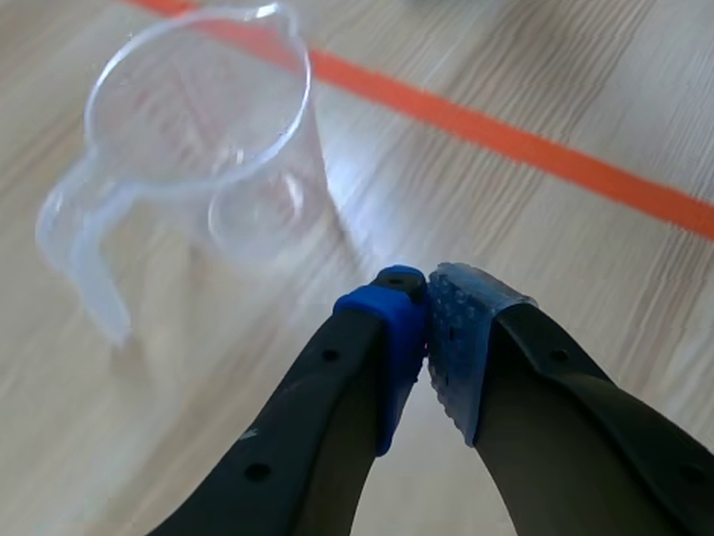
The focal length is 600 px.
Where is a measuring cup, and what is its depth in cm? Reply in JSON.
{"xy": [201, 129], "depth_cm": 30.7}
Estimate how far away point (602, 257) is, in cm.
27.8
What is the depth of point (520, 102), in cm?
32.8
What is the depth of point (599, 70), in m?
0.33
